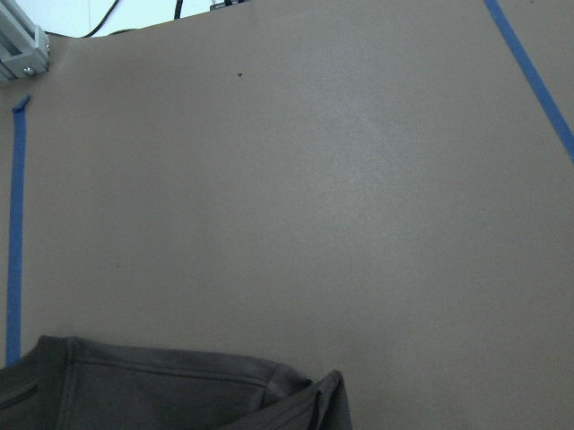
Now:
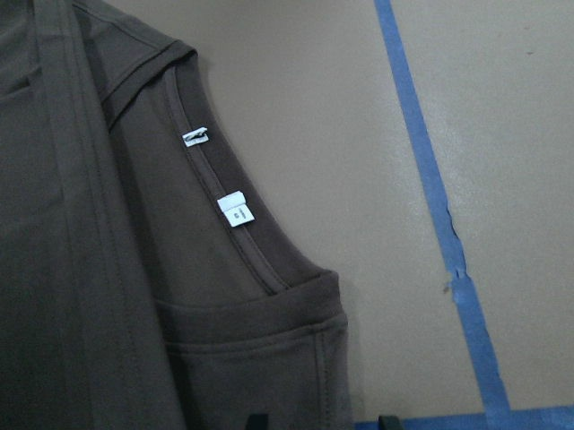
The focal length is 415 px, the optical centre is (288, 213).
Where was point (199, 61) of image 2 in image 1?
out of view
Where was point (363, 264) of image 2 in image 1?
out of view
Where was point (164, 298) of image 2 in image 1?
out of view
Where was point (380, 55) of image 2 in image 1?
[5, 272]
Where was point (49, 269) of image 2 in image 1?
out of view
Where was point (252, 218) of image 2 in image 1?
out of view
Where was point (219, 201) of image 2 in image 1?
out of view
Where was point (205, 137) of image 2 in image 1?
out of view
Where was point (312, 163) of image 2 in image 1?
out of view
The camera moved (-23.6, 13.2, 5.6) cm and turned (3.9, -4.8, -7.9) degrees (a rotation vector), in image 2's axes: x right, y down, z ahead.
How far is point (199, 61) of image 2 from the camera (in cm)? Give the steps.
Same point in image 1: out of view, so can't triangulate
Depth ≈ 26.5 cm
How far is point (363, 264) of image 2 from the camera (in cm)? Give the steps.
Same point in image 1: out of view, so can't triangulate
Depth ≈ 19.1 cm
